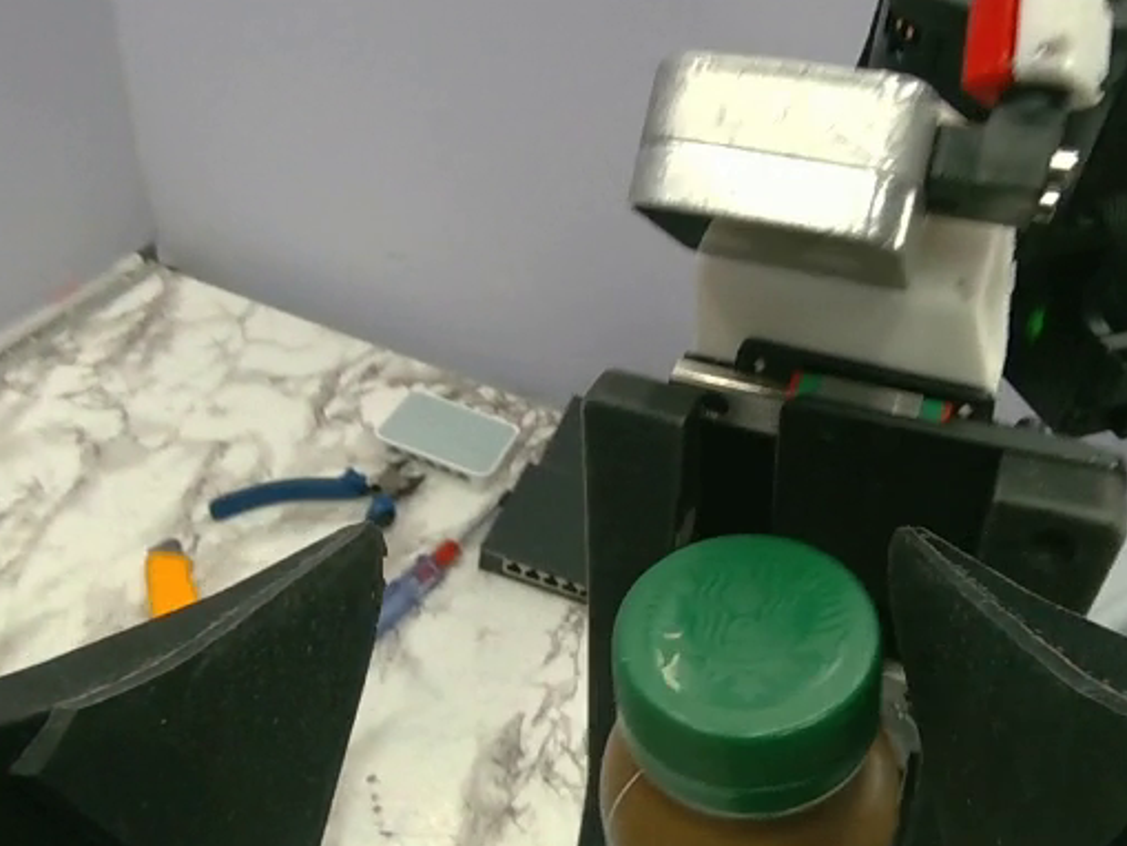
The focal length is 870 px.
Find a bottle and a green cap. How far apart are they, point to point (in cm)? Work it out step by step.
Bottle: at (751, 776), depth ≈ 12.2 cm
Green cap: at (747, 661), depth ≈ 13.2 cm
Offset across the image ≈ 1.4 cm
Depth offset = 13.2 - 12.2 = 1.0 cm
Straight-line distance = √(offset across the image² + depth offset²) = √(1.4² + 1.0²) = 1.7 cm
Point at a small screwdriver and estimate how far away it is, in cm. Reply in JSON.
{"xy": [404, 594], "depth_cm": 60.9}
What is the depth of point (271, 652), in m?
0.10
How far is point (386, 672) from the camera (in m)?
0.58
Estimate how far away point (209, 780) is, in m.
0.09
